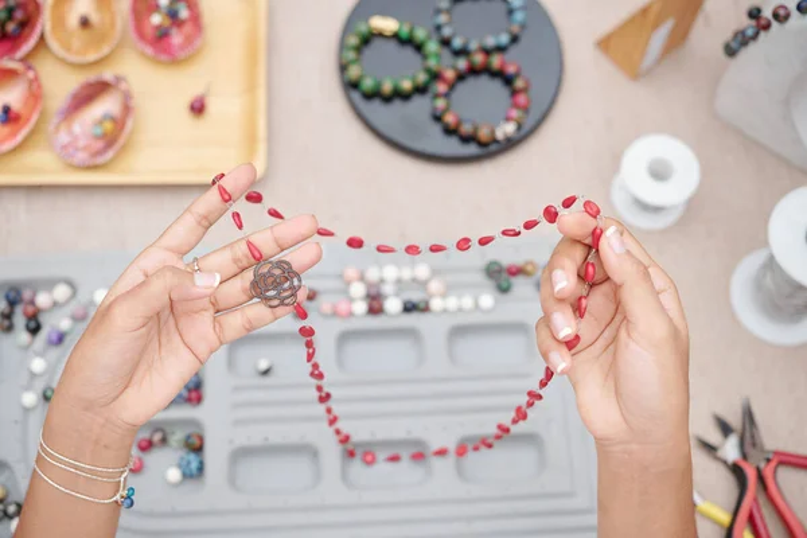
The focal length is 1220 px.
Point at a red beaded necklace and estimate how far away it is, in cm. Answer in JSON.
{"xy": [417, 252], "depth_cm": 67.0}
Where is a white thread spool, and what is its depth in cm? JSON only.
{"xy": [655, 182], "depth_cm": 75.4}
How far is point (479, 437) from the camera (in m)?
0.73
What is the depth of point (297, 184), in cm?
79.0
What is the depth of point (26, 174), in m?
0.77
